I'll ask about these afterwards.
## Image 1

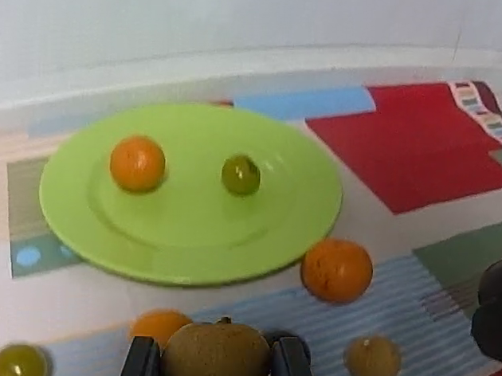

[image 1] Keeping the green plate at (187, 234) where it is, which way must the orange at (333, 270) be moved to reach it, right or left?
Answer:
left
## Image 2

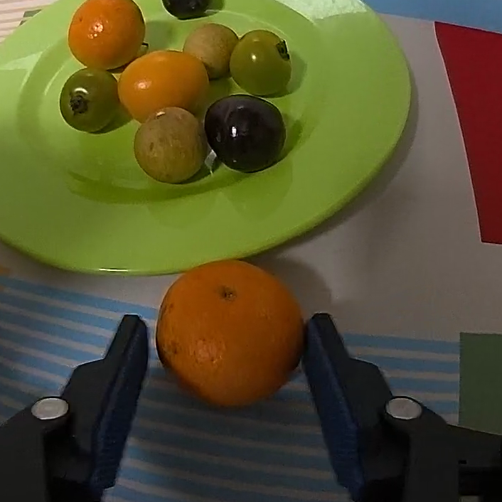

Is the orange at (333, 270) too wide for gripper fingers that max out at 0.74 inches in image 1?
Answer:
yes
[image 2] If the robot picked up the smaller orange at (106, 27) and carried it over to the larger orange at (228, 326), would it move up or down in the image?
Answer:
down
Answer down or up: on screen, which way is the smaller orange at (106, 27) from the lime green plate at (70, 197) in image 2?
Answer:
up
